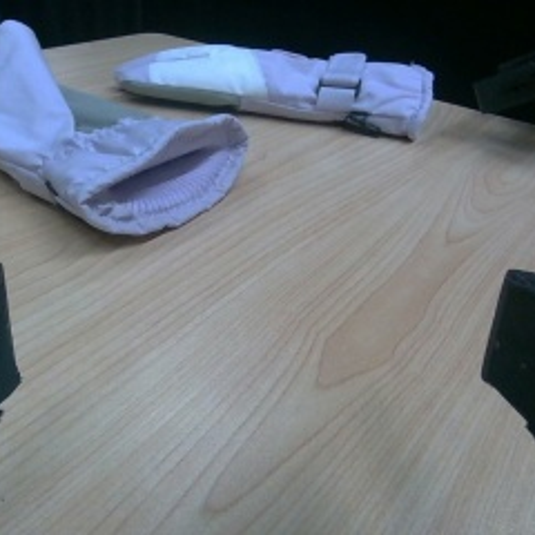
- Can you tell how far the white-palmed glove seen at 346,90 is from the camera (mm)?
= 355
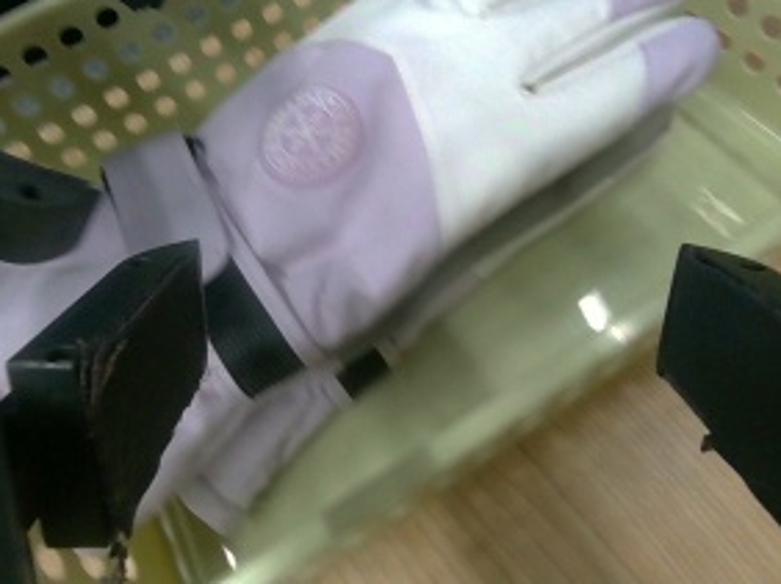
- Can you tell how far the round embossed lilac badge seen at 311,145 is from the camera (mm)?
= 169
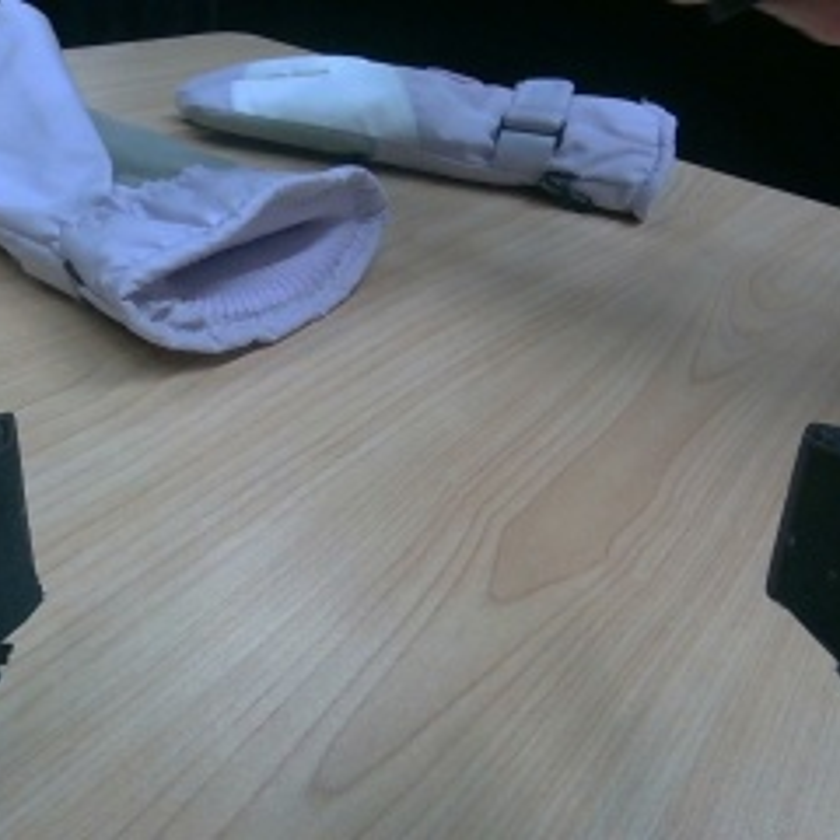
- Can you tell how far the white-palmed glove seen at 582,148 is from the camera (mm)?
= 354
